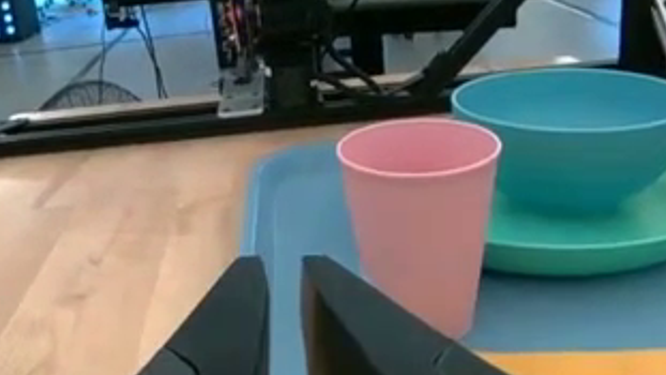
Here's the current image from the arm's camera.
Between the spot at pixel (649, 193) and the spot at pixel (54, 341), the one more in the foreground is the spot at pixel (54, 341).
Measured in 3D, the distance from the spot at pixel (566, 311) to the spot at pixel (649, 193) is 0.145 meters.
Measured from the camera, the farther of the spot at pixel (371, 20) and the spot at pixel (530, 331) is the spot at pixel (371, 20).
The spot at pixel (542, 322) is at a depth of 0.407 meters.
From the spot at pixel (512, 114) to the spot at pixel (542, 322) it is 0.191 meters.
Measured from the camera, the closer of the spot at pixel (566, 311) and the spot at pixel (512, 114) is the spot at pixel (566, 311).
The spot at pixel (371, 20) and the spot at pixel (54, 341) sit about 0.776 meters from each other.
